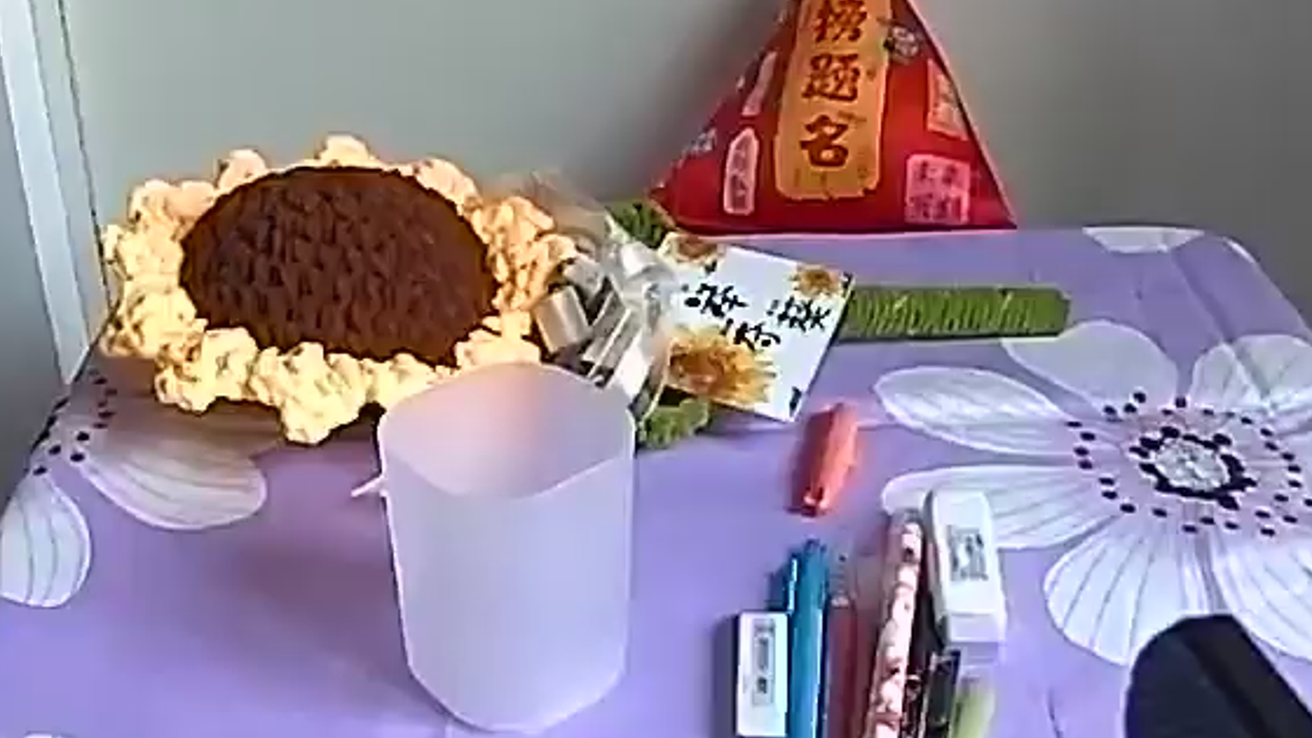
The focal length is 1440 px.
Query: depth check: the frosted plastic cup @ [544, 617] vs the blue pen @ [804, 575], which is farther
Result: the blue pen
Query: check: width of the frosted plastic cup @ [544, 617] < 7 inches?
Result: yes
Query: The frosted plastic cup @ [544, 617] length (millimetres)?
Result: 116 millimetres
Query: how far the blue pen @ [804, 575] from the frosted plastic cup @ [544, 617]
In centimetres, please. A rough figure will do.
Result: 11 centimetres
